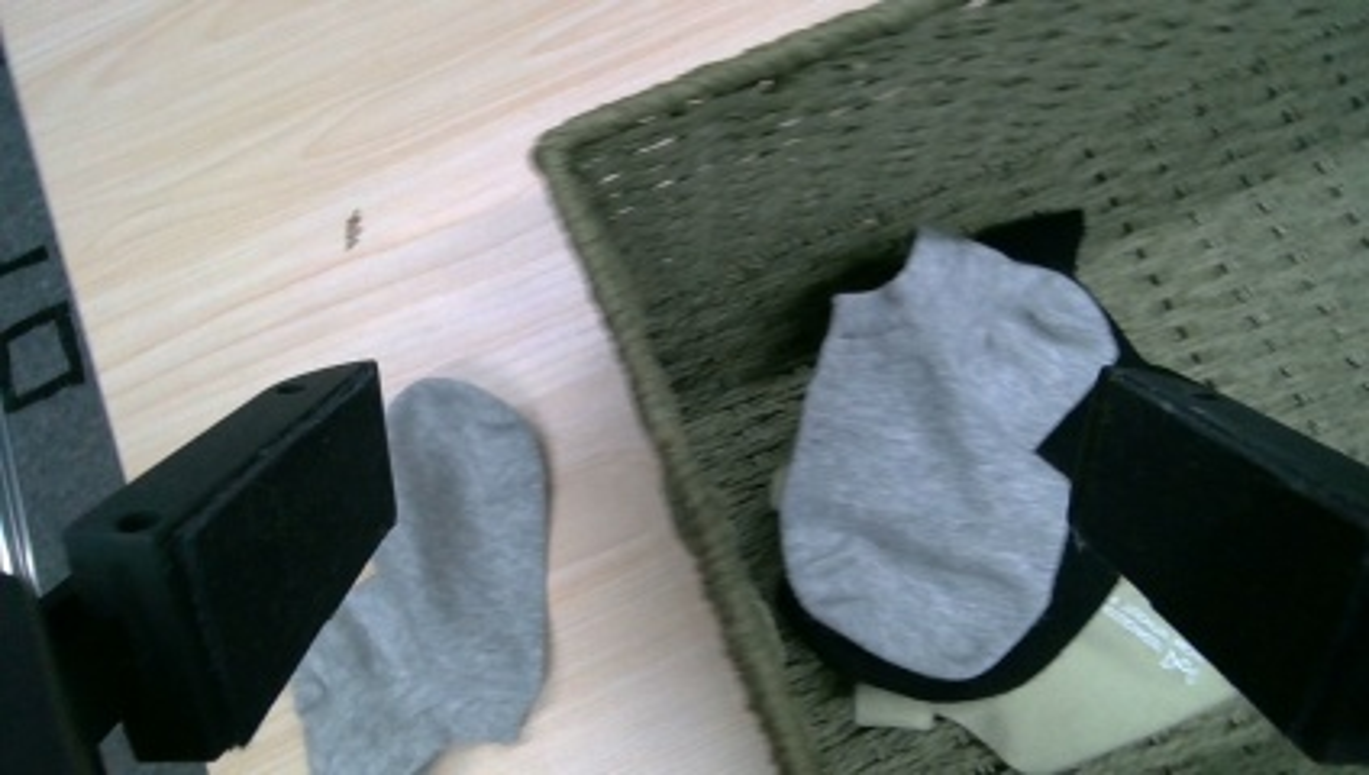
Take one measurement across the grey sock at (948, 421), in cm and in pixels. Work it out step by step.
Physical size ~ 12.3 cm
Opposite edges: (884, 656), (995, 252)
Size in the image = sqrt((995 - 884)**2 + (656 - 252)**2) = 419 px
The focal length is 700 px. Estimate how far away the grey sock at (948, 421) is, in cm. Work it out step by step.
Depth = focal length * physical size / size in the image = 700 * 12.3 / 419 = 20.5 cm
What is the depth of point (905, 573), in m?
0.20
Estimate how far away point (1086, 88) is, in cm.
22.4
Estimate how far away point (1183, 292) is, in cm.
25.3
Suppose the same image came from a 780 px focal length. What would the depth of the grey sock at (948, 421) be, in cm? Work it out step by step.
Depth = focal length * physical size / size in the image = 780 * 12.3 / 419 = 22.9 cm
